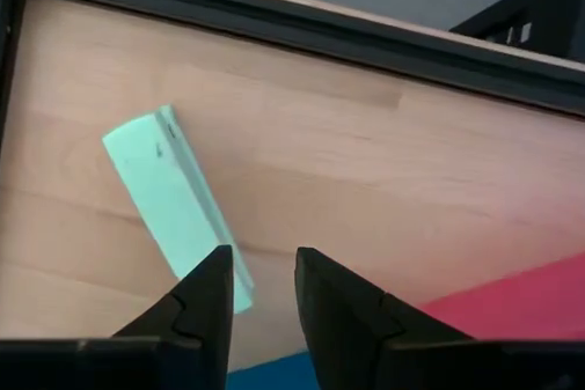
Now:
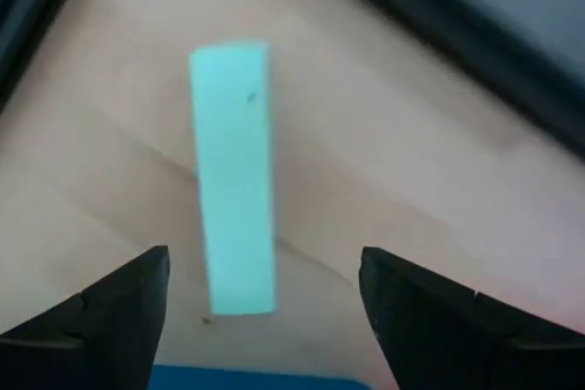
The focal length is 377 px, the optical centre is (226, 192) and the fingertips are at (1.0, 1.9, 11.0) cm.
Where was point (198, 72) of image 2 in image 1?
[112, 149]
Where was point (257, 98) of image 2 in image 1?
[165, 152]
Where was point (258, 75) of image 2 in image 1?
[159, 134]
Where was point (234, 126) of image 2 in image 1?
[150, 178]
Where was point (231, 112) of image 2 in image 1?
[148, 170]
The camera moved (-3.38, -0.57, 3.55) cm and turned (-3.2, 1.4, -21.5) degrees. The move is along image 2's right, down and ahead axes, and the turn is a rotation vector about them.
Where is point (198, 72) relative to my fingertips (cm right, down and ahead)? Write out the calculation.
In image 1: (112, 149)
Lens distortion: small
With the camera's turn undone = (112, 149) rotated by (3.2, -1.4, 21.5) degrees = (129, 86)
Shift in x = 129 - 198 = -69 px
Pixels from centre = 129 - 226 = -97 px
Depth = (focal length · move right - pixels from centre · move ahead) / shift = (377 · (-3.38) - (-97) · 3.55) / (-69) = (-1274.26 - (-344.35)) / (-69) = -929.91 / (-69) = 13.5 cm
Right of the camera = (x - centre x) · depth / focal length = (198 - 226) · 13.5 / 377 = -1.0 cm
Down from the camera = (y - centre y) · depth / focal length = (72 - 192) · 13.5 / 377 = -4.3 cm
From the fingertips = (right, down, depth) - fingertips = (-1.0, -4.3, 13.5) - (1.0, 1.9, 11.0) = (-2.0, -6.2, 2.5) cm
Between the fingers? no
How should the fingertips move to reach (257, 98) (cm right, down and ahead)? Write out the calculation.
In image 1: (165, 152)
Lens distortion: small
With the camera's turn undone = (165, 152) rotated by (3.2, -1.4, 21.5) degrees = (178, 109)
Shift in x = 178 - 257 = -79 px
Pixels from centre = 178 - 226 = -48 px
Depth = (focal length · move right - pixels from centre · move ahead) / shift = (377 · (-3.38) - (-48) · 3.55) / (-79) = (-1274.26 - (-170.4)) / (-79) = -1103.86 / (-79) = 14.0 cm
Right of the camera = (x - centre x) · depth / focal length = (257 - 226) · 14.0 / 377 = 1.2 cm
Down from the camera = (y - centre y) · depth / focal length = (98 - 192) · 14.0 / 377 = -3.5 cm
From the fingertips = (right, down, depth) - fingertips = (1.2, -3.5, 14.0) - (1.0, 1.9, 11.0) = (0.2, -5.4, 3.0) cm
Between the fingers? no
